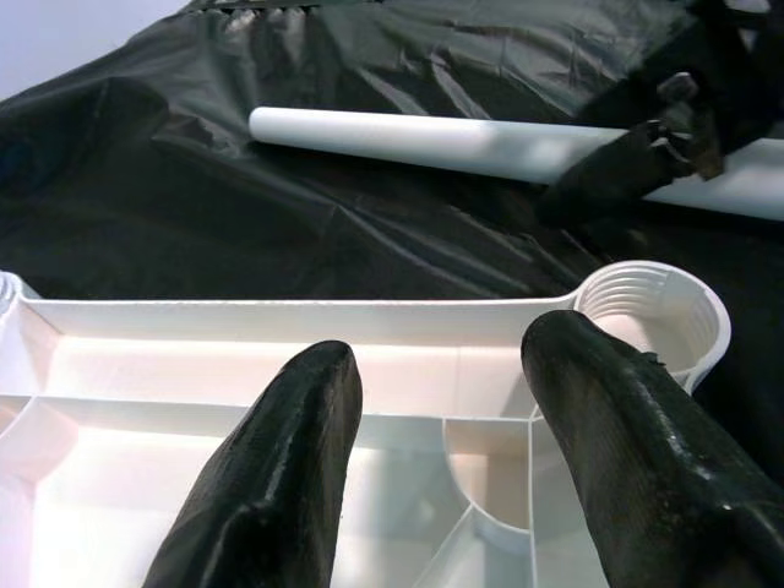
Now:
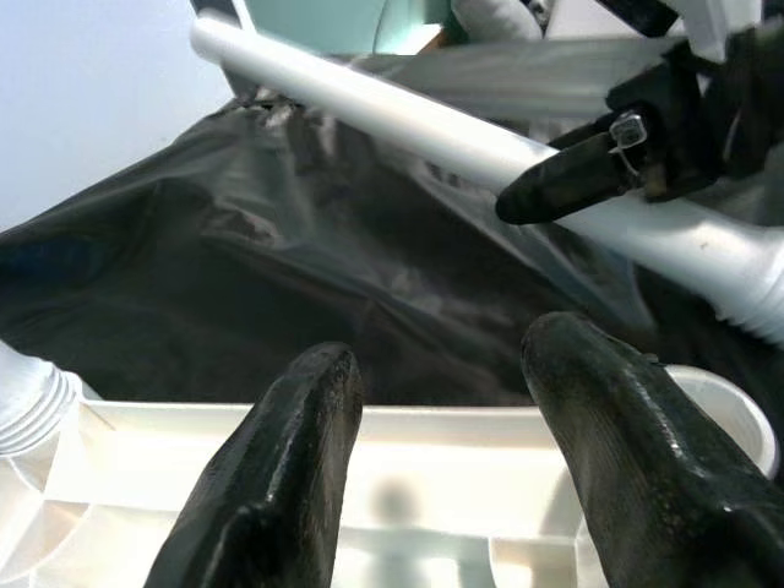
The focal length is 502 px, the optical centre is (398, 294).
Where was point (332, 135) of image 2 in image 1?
[297, 40]
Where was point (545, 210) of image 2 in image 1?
moved
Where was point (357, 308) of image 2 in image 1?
[319, 213]
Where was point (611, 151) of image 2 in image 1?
moved
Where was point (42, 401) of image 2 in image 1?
out of view
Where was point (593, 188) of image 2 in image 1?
moved
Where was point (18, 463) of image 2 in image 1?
out of view
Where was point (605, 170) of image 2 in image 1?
moved
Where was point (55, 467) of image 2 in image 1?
out of view
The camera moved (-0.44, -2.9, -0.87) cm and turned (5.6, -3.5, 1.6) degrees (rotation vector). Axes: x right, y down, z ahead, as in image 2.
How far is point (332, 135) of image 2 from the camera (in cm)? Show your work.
Same point in image 1: (297, 40)
Lens distortion: small
Without the rotation = (297, 40) rotated by (-5.6, 3.5, -1.6) degrees = (326, 103)
Parallax in y = 103 - 135 = -32 px
Pixels from centre = 103 - 294 = -191 px
Depth = (focal length * move down - pixels from centre * move ahead) / parallax = (502 * (-2.9) - (-191) * (-0.87)) / (-32) = (-1455.8 - 166.17) / (-32) = -1621.97 / (-32) = 50.7 cm
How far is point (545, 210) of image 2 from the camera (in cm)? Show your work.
Same point in image 1: it moved, so can't triangulate
Depth ~ 24.5 cm
